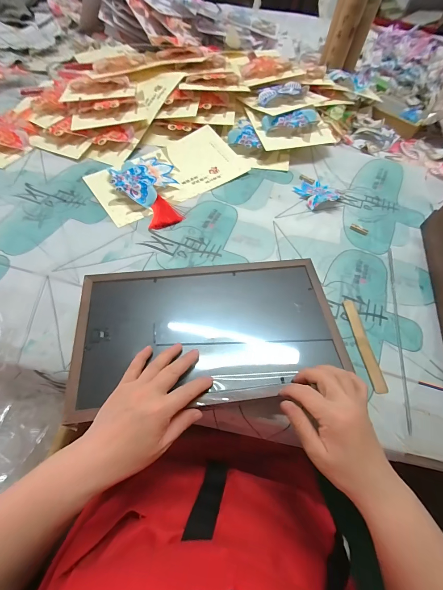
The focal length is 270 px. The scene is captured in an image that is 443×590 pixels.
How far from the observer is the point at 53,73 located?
0.805 meters

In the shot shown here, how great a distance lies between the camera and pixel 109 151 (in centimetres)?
63.0

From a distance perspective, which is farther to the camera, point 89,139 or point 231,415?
point 89,139

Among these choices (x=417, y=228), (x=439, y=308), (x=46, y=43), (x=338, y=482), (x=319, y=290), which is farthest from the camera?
(x=46, y=43)

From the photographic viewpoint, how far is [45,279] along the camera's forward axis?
0.437 metres

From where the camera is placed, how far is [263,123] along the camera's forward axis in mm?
658

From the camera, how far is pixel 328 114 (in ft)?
2.416

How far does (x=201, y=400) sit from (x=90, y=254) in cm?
32.2

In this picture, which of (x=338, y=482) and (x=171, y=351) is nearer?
(x=338, y=482)

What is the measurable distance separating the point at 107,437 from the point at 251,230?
41.1 cm

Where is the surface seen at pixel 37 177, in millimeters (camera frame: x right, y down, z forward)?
(-394, -252, 582)

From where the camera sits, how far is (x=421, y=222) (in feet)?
1.873

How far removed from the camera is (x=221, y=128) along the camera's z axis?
0.702 meters

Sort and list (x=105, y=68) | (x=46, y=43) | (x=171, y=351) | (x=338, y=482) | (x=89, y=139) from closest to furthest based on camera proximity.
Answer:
(x=338, y=482) → (x=171, y=351) → (x=89, y=139) → (x=105, y=68) → (x=46, y=43)

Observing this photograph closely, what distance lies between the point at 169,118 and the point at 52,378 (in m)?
0.627

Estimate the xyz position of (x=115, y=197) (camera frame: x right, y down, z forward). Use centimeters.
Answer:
(-21.6, -19.8, 55.2)

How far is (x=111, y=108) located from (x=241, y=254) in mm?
478

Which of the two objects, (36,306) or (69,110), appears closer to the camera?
(36,306)

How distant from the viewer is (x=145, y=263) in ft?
1.553

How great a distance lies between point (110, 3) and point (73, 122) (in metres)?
0.594

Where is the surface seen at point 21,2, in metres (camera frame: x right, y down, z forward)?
(-0.716, -1.048, 0.971)

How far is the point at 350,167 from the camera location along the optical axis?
0.662m

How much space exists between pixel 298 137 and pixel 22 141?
64.9cm
